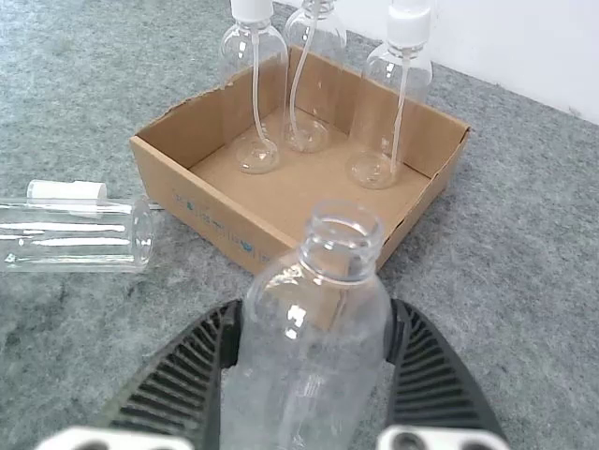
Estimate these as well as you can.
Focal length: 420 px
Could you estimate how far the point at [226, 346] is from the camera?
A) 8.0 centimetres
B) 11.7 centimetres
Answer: B
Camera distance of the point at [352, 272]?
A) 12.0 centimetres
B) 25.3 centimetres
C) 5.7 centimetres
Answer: A
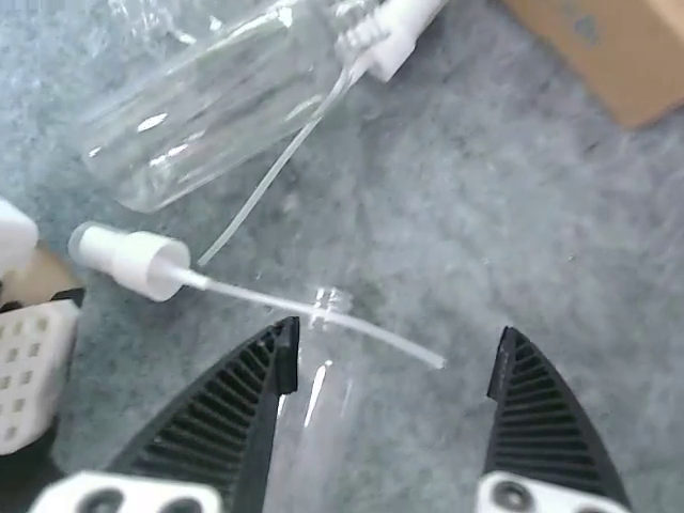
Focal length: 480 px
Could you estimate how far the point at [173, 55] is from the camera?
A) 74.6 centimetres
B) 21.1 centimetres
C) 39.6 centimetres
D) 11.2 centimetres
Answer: B
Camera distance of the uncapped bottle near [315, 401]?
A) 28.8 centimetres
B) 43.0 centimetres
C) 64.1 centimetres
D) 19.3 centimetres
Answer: D
